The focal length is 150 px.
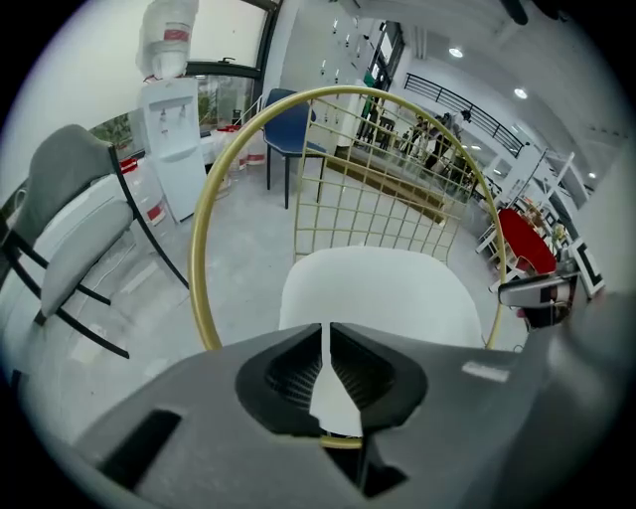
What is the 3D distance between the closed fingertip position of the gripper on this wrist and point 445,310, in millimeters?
280

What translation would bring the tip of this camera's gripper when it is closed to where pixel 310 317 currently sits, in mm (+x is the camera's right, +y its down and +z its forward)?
(-22, 30, 72)

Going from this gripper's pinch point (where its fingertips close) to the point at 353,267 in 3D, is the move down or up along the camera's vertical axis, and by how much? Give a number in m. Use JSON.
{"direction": "up", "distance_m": 0.026}

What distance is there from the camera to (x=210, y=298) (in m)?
0.560

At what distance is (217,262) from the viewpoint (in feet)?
2.232

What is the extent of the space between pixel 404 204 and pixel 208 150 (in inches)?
85.19

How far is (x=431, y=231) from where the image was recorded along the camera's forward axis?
4.744 feet

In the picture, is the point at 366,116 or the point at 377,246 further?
the point at 366,116

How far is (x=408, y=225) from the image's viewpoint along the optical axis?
1394 millimetres

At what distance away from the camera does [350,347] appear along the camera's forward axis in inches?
3.06

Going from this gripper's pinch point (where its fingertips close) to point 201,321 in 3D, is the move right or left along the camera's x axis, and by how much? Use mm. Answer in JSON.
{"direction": "left", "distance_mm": 92}

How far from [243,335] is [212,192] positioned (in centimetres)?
59.7

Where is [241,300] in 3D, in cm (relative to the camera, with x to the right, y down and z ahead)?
(-34.7, 21.3, 59.6)

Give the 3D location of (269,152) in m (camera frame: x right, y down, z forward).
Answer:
(-0.399, -0.770, 1.006)

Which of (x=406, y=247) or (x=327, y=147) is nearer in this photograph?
(x=406, y=247)

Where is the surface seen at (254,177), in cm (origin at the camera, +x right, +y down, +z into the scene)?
(-64.6, -72.6, 130.5)

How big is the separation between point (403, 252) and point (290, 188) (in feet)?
4.115

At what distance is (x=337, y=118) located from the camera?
4.928ft

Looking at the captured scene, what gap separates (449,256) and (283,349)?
5.645 ft

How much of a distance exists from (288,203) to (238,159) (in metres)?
0.568

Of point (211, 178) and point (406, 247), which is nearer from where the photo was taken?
point (211, 178)

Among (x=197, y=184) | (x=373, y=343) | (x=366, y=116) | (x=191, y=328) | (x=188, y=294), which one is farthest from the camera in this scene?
(x=366, y=116)

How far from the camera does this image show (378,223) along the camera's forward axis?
4.155 feet

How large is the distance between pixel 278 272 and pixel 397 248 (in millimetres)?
886

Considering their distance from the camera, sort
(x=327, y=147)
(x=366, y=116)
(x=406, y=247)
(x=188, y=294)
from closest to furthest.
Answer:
(x=188, y=294) → (x=406, y=247) → (x=327, y=147) → (x=366, y=116)

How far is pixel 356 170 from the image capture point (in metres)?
1.856

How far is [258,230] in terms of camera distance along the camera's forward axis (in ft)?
2.939
